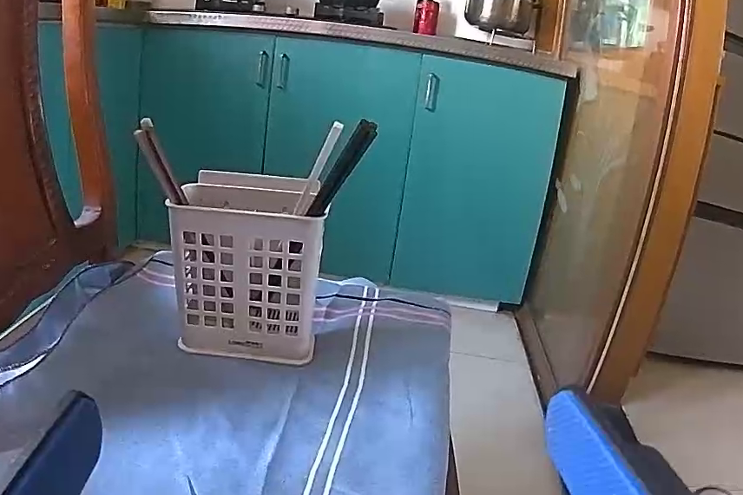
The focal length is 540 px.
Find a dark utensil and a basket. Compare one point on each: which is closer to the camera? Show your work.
Dark utensil: pixel (366, 130), depth ≈ 41.0 cm
Basket: pixel (246, 255), depth ≈ 48.6 cm
Depths: 41.0 < 48.6
Closer: dark utensil
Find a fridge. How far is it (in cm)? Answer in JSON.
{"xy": [742, 290], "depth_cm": 130.7}
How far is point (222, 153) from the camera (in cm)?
162.2
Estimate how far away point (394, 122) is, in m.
1.516
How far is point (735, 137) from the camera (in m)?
1.187
